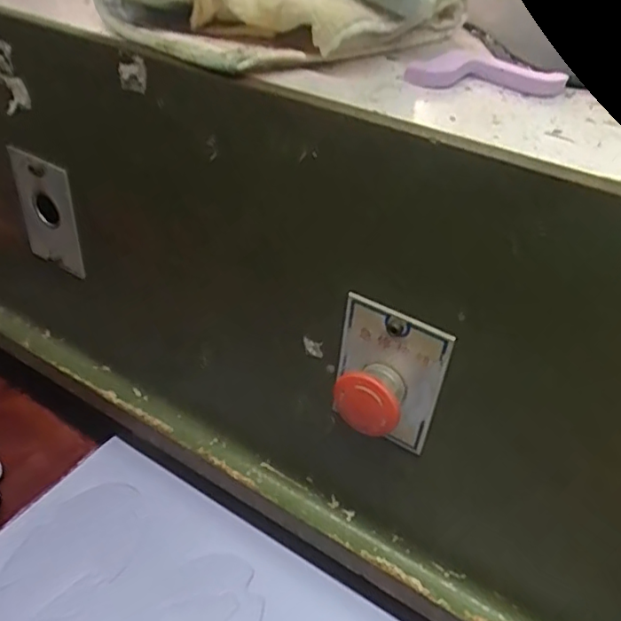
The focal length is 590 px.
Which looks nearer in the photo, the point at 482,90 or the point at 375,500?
the point at 482,90

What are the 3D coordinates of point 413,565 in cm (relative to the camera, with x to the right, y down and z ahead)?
(6.9, 16.9, 39.4)

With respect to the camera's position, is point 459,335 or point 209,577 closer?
point 459,335

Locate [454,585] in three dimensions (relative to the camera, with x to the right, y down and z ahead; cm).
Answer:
(9.3, 17.7, 38.2)

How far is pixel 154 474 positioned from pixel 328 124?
1.144 ft

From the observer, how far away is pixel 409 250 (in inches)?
11.18

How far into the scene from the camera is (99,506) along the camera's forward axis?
0.47 metres

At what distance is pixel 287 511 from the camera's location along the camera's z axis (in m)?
0.42

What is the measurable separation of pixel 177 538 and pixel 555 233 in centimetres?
36.3

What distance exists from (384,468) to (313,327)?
103 millimetres

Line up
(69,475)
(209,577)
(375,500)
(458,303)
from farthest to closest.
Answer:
1. (69,475)
2. (209,577)
3. (375,500)
4. (458,303)

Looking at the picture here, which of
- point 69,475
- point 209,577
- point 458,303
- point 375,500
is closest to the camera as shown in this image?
point 458,303

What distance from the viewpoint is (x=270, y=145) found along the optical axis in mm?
285

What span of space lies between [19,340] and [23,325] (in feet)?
0.06

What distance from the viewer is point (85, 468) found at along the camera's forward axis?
49.4cm

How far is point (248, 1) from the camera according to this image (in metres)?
0.30

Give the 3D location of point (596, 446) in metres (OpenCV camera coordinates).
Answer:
(0.136, 0.065, 0.283)

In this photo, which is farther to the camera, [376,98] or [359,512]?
[359,512]

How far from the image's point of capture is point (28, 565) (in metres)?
0.43

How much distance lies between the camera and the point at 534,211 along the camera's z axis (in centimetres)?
23.9

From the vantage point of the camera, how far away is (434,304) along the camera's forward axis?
28.8cm

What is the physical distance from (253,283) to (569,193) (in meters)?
0.19

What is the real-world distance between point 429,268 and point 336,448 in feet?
0.51
